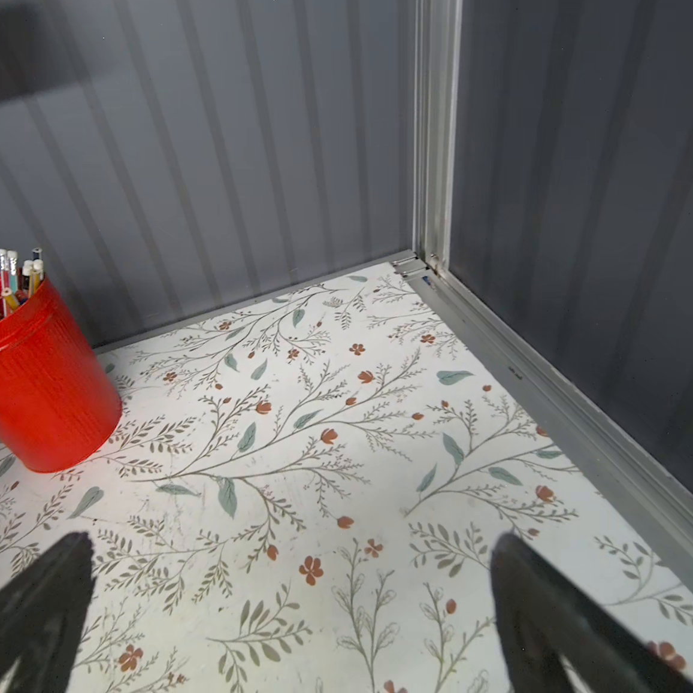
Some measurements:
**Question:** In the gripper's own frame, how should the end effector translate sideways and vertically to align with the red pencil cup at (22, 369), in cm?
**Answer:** Shift 21.6 cm left and 9.1 cm down.

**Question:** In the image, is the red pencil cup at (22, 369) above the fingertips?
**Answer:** Yes.

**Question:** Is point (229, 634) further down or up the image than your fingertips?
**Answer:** In the image, point (229, 634) appears further down.

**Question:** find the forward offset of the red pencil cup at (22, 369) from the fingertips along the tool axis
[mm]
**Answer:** 219 mm forward.

